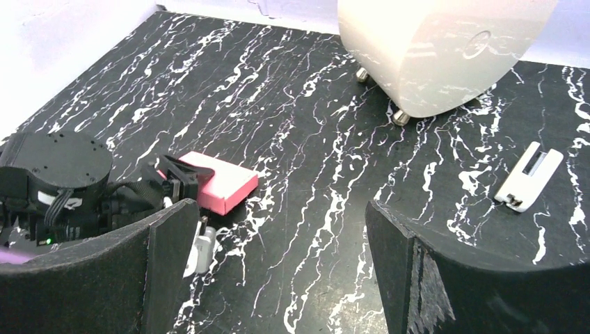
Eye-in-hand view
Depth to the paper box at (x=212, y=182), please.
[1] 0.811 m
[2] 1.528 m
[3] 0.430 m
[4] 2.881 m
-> [3] 0.430 m
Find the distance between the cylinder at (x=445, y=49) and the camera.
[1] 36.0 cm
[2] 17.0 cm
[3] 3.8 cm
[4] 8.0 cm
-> [1] 36.0 cm
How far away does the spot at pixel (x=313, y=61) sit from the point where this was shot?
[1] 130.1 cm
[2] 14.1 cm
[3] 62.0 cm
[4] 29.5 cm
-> [3] 62.0 cm
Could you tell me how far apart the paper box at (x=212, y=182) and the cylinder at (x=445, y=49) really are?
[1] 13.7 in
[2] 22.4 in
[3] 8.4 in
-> [1] 13.7 in
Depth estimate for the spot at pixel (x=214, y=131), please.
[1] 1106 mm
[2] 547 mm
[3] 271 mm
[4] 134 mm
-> [2] 547 mm
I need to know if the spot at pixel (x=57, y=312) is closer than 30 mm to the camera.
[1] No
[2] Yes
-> [1] No
